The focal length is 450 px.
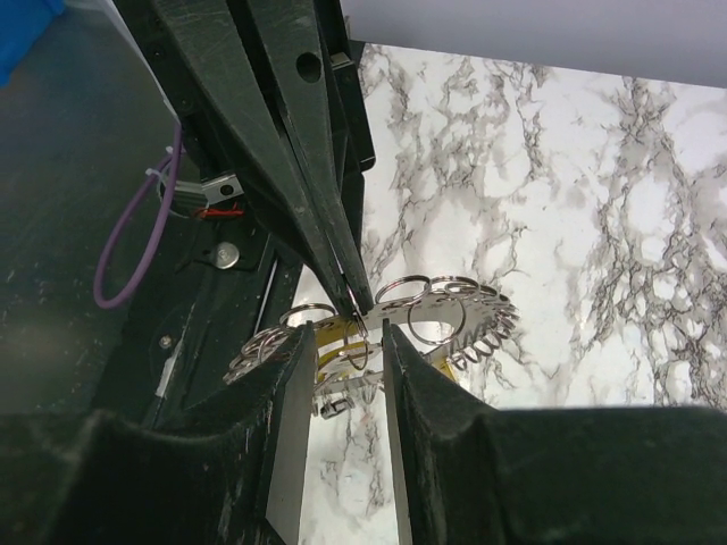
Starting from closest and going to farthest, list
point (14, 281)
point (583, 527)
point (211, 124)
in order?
point (583, 527)
point (211, 124)
point (14, 281)

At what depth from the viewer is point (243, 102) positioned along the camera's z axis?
14.3cm

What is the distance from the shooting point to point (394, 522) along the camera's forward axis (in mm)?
359

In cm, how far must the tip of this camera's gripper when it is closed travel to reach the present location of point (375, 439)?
26.8

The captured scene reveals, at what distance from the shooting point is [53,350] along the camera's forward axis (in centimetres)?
42.1

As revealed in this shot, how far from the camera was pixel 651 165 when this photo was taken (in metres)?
0.50

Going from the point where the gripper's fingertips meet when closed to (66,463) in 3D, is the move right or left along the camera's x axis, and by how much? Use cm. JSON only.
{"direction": "left", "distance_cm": 1.6}

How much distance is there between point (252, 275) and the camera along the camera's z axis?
45.2 centimetres

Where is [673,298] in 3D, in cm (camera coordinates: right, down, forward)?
(30.3, 2.3, 43.6)

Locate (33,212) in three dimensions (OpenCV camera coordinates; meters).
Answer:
(-0.366, -0.068, 0.485)

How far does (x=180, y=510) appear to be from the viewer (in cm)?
5.0

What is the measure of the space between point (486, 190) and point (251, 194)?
1.169ft

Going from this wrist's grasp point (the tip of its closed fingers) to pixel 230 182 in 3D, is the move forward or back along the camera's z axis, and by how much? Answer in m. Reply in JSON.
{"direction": "forward", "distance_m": 0.049}

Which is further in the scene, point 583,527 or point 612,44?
point 612,44

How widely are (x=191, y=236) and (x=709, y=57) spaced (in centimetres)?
66.2

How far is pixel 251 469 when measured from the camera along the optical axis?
0.222ft

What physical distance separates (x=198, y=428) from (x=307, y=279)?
0.38 meters

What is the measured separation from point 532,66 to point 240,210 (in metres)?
0.41

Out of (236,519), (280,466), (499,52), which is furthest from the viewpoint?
(499,52)

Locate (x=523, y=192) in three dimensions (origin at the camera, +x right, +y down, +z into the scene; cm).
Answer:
(17.2, -9.1, 48.9)

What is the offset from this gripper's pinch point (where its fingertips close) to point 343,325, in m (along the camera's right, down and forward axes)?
(-0.002, -0.001, 0.013)

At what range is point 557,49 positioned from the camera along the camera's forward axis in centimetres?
57.6

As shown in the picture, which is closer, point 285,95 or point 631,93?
point 285,95

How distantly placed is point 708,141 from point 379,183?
1.276ft

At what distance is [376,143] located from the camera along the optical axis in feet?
1.71

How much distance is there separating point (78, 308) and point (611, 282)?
0.53 metres

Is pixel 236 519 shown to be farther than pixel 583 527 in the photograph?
Yes
